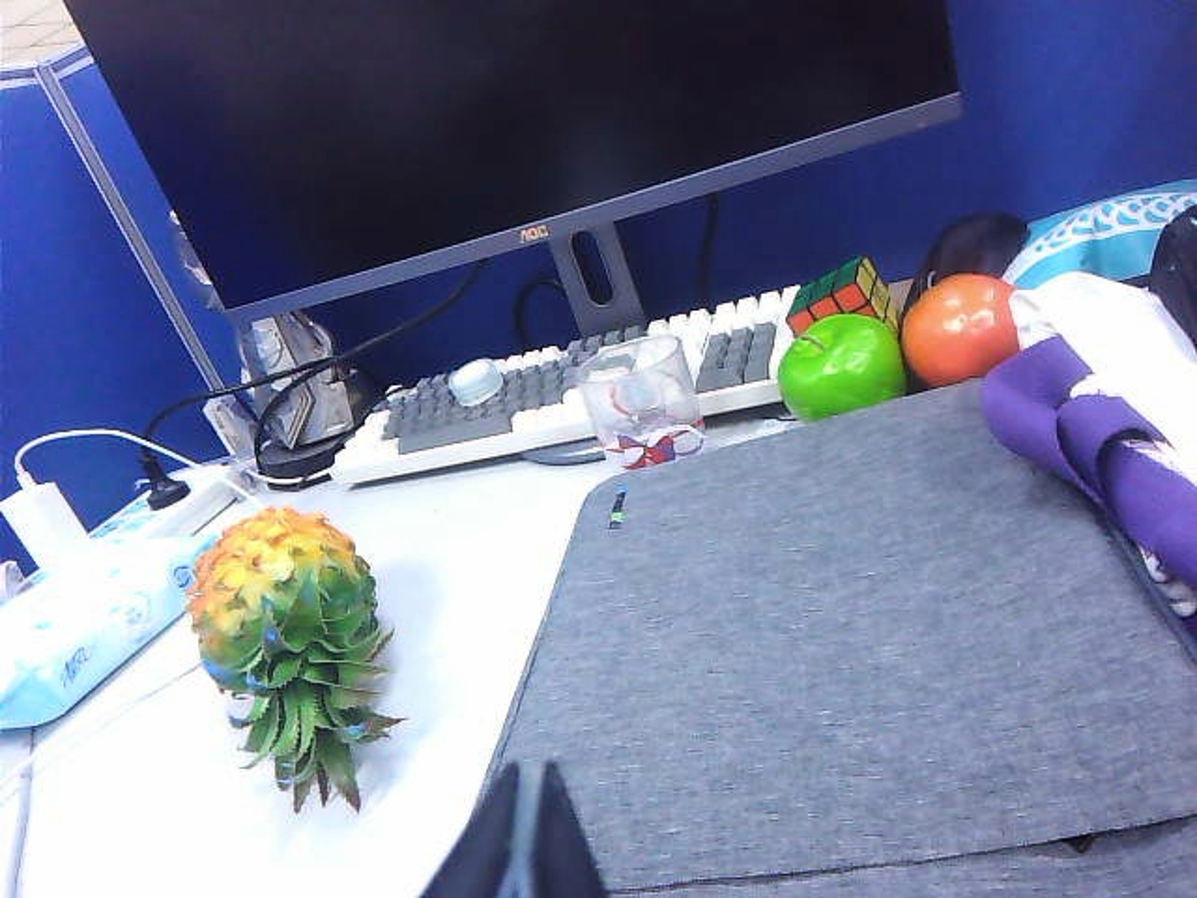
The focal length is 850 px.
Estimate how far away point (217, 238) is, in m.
0.729
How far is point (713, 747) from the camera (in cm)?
33.8
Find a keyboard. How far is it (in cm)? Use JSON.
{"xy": [418, 431], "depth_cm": 76.8}
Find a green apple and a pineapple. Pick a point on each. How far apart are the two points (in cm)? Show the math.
Green apple: pixel (842, 365), depth ≈ 53.5 cm
Pineapple: pixel (285, 622), depth ≈ 43.7 cm
Difference in the image plane ≈ 34.3 cm
Depth difference = 53.5 - 43.7 = 9.8 cm
Distance = √(difference in the image plane² + depth difference²) = √(34.3² + 9.8²) = 35.7 cm
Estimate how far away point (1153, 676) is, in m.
0.292
